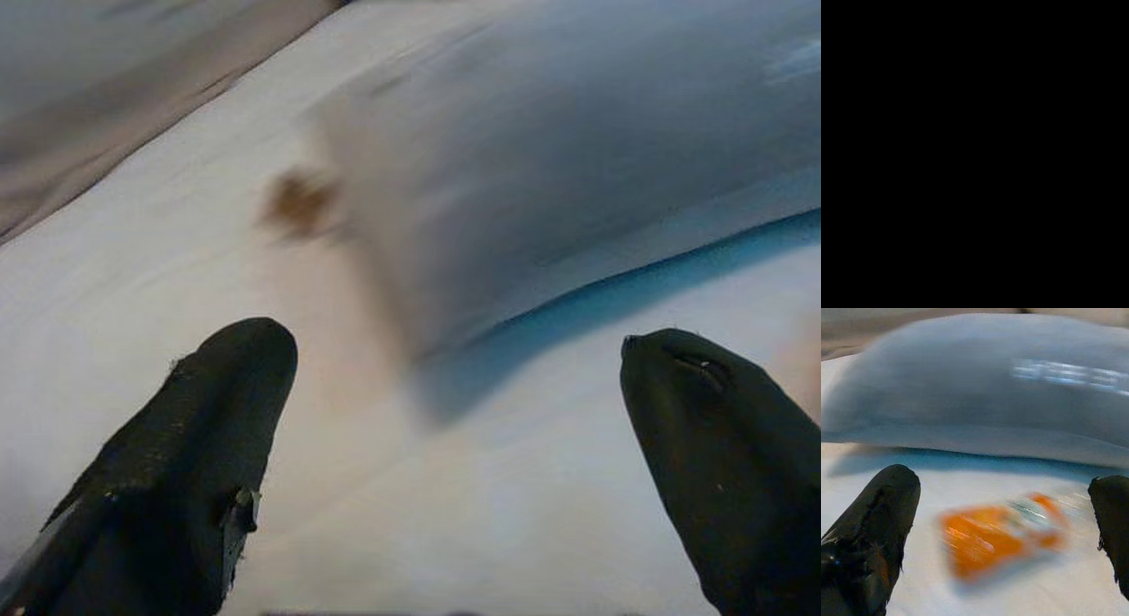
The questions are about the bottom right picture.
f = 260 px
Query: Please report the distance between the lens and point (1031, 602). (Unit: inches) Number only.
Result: 8.1
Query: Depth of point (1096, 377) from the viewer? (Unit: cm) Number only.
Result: 23.9
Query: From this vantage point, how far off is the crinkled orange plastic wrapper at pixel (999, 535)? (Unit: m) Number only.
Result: 0.208
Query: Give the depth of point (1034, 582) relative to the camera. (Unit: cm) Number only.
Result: 21.7
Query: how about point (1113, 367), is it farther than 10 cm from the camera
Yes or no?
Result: yes
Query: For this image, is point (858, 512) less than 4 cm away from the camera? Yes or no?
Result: no
